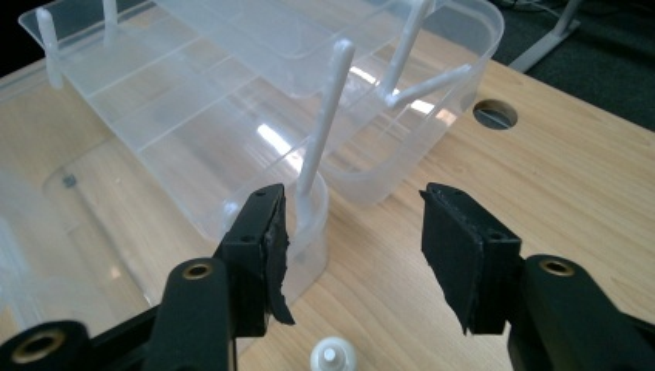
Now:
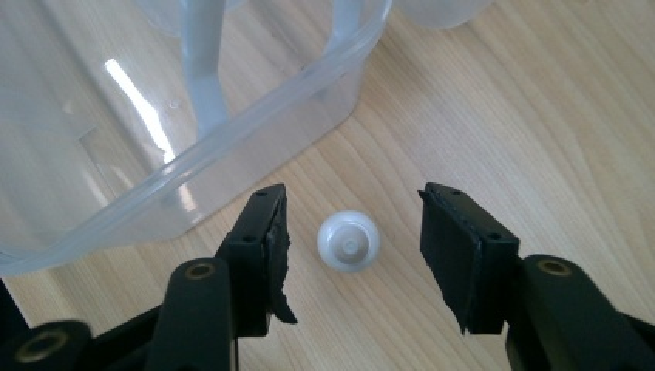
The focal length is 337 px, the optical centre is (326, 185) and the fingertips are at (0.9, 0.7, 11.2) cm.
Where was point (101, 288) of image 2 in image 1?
out of view
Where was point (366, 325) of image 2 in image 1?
out of view
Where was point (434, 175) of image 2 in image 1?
[394, 303]
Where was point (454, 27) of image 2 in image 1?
[383, 199]
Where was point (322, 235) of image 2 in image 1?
[312, 358]
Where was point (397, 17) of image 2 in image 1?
[345, 200]
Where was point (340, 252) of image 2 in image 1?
[323, 361]
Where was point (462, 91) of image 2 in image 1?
[399, 240]
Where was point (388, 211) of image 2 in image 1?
[365, 339]
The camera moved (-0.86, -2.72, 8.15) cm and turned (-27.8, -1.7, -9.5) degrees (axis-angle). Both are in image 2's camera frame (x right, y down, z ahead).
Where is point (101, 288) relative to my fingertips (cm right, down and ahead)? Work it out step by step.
In image 1: out of view, so can't triangulate
Depth by eye ≈ 21.1 cm
Right of the camera ≈ -14.3 cm
Down from the camera ≈ 6.5 cm
From the fingertips = (right, down, depth) - fingertips = (-14.3, 6.5, 21.1) - (0.9, 0.7, 11.2) = (-15.2, 5.8, 9.9) cm
Would the fingertips close on that exact spot? no
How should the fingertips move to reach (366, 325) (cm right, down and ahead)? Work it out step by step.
In image 1: out of view, so can't triangulate
Depth by eye ≈ 20.5 cm
Right of the camera = (x - centre x) × depth / focal length = (366 - 326) × 20.5 / 337 = 2.4 cm
Down from the camera = (y - centre y) × depth / focal length = (325 - 185) × 20.5 / 337 = 8.5 cm
From the fingertips = (right, down, depth) - fingertips = (2.4, 8.5, 20.5) - (0.9, 0.7, 11.2) = (1.5, 7.8, 9.3) cm
Would the fingertips close on that exact spot? no
